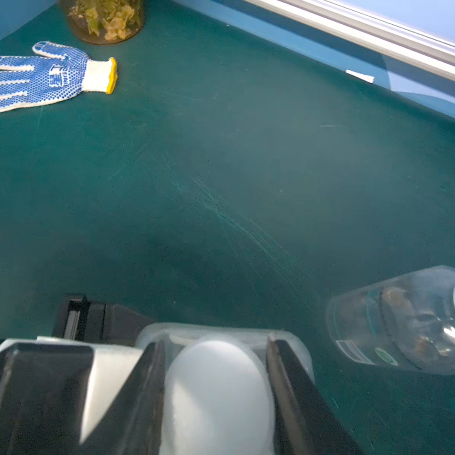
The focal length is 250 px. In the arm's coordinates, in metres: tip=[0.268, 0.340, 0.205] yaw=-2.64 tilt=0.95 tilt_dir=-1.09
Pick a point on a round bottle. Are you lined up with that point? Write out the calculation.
Round bottle: pixel (431, 321)
Going straight down, the gripper lands at: (209, 358)
Offset right in the picture ≈ 0.144 m
Offset up in the picture ≈ 0.021 m
Picture right, in the arm's axes = (cos(yaw), sin(yaw)) = (cos(-2.64), sin(-2.64)) = (-0.877, -0.481)
Picture up, in the arm's axes = (-sin(yaw), cos(yaw)) = (0.481, -0.877)
Move = offset right · picture right + offset up · picture up = 0.144 · (-0.877, -0.481) + 0.021 · (0.481, -0.877) = (-0.116, -0.088) m
Goal = tip + move = (0.268, 0.340) + (-0.116, -0.088) = (0.152, 0.252) m
Length of the move = √((-0.116)² + (-0.088)²) = 0.146 m
Lined up (within 0.02 m)? 0.146 ≥ 0.02, so no
